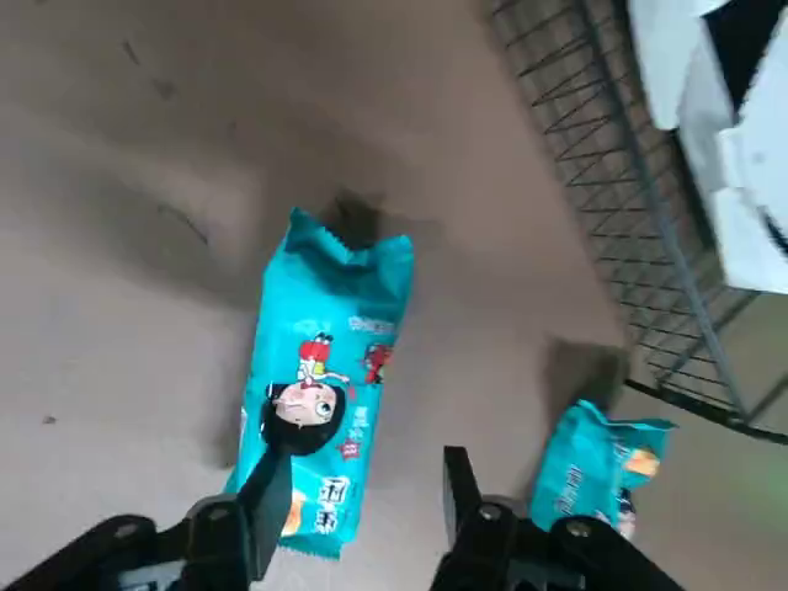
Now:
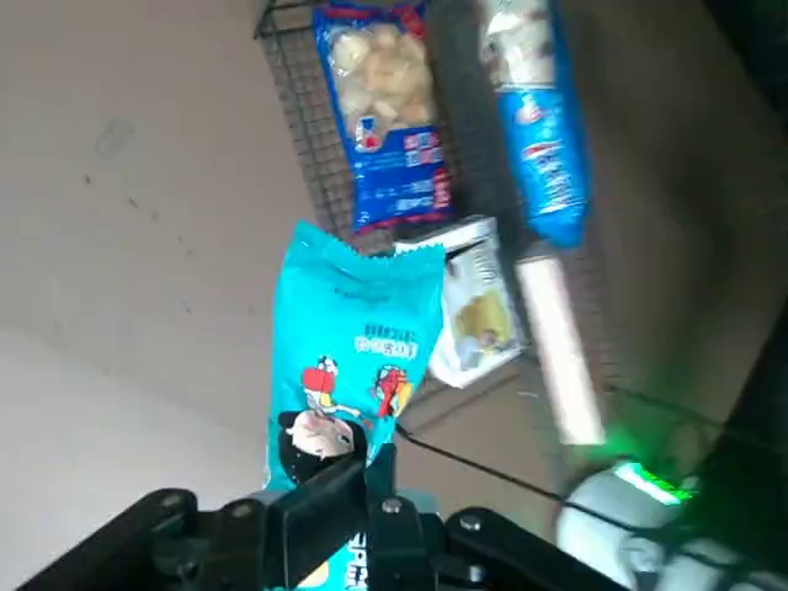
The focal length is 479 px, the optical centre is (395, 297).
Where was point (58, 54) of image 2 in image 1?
out of view
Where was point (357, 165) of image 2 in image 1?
out of view
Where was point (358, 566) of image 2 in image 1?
moved
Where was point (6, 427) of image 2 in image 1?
out of view
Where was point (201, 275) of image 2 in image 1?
[208, 140]
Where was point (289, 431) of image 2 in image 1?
moved
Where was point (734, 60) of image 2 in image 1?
out of view
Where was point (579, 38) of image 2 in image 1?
out of view
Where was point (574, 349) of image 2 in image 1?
out of view
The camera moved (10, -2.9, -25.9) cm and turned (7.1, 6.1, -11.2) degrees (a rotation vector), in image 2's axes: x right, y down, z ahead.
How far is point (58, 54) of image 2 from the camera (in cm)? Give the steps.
Same point in image 1: out of view, so can't triangulate
Depth ≈ 36.6 cm
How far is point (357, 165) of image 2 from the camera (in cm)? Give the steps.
Same point in image 1: out of view, so can't triangulate
Depth ≈ 42.2 cm
